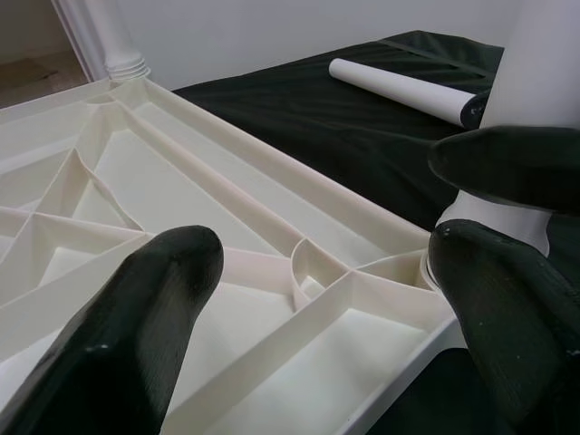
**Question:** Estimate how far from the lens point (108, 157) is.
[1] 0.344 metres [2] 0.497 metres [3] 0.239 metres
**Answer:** [1]

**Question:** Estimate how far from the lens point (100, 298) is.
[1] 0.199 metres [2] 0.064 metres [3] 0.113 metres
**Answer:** [2]

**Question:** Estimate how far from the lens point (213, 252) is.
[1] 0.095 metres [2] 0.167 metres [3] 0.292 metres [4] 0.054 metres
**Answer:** [1]

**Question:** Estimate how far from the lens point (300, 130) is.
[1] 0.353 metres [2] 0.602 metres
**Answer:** [1]

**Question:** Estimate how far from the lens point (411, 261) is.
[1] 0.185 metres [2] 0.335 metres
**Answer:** [1]

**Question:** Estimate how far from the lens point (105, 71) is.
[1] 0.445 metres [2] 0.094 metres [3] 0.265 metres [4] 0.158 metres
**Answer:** [1]

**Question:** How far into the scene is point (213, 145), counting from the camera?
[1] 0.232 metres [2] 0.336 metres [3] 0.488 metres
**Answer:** [2]

